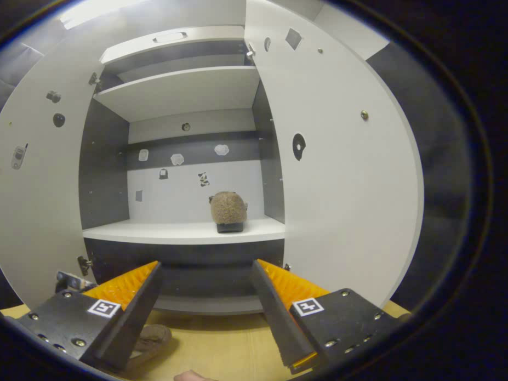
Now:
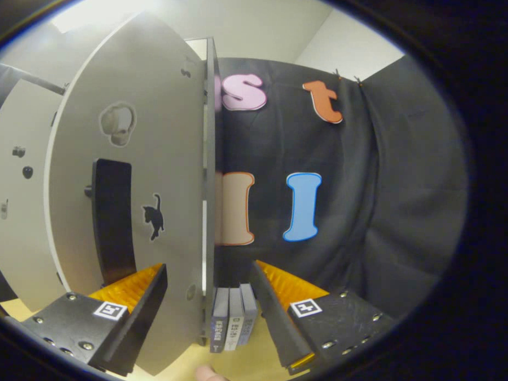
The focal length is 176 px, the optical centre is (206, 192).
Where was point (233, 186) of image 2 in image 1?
hidden
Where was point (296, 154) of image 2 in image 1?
hidden
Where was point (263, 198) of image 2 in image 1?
hidden
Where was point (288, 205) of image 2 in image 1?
hidden
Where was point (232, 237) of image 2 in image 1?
hidden
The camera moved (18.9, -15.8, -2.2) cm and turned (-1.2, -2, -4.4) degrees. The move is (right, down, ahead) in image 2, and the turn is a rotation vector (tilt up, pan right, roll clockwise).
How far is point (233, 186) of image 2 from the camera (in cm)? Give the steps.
Match in image 1: hidden, so can't triangulate
Estimated depth ~ 67.5 cm
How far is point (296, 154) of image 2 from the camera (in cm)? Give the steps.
Match in image 1: hidden, so can't triangulate
Estimated depth ~ 64.1 cm
